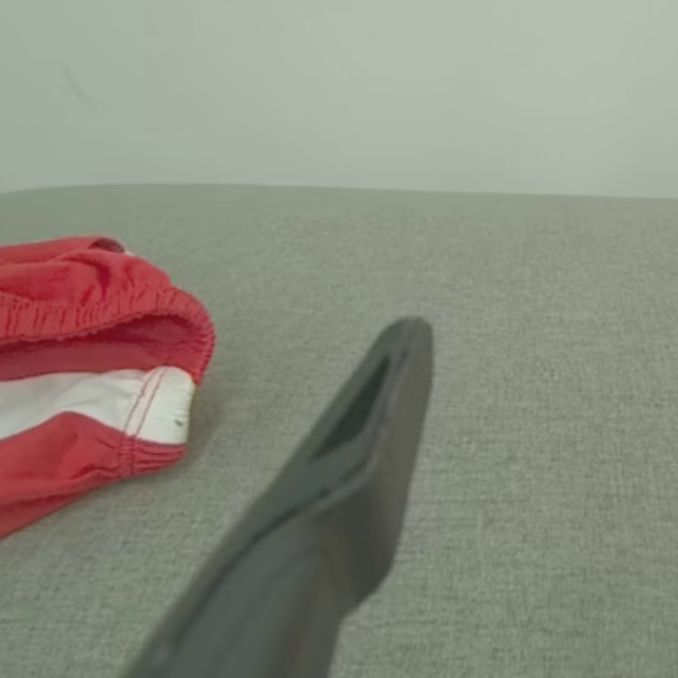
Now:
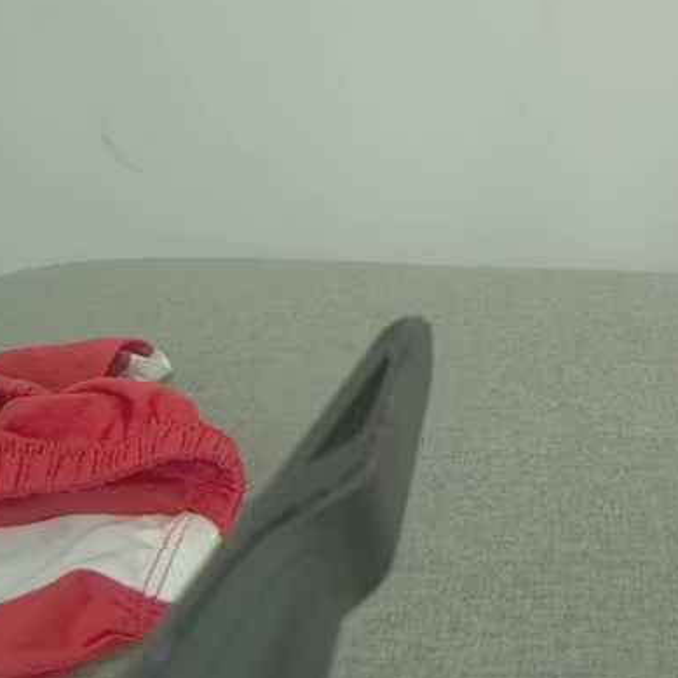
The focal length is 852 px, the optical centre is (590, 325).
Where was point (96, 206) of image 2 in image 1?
[60, 141]
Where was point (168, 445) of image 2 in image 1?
[143, 302]
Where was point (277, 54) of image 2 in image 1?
out of view
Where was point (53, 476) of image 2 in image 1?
[39, 328]
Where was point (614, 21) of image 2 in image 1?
out of view
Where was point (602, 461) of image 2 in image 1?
[543, 339]
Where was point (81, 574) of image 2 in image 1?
[67, 416]
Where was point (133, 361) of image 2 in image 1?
[105, 259]
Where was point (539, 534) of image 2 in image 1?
[484, 396]
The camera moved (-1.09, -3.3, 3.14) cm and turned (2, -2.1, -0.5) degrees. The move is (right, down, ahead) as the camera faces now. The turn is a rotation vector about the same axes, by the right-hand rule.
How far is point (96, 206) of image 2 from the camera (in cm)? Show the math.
Match in image 1: (60, 141)
Lens distortion: too large to triangulate
Depth by eye ≈ 63.8 cm
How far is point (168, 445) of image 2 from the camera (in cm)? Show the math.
Match in image 1: (143, 302)
Lens distortion: small
With the camera's turn undone = (143, 302) rotated by (-2, 2.1, 0.5) degrees = (182, 328)
Shift in y = 328 − 445 = -117 px
Pixels from centre = 328 − 325 = 3 px
Depth = (focal length × move down − pixels from centre × move ahead) ÷ shift = (852 × (-3.3) − 3 × 3.14) ÷ (-117) = (-2811.6 − 9.42) ÷ (-117) = -2821.02 ÷ (-117) = 24.1 cm
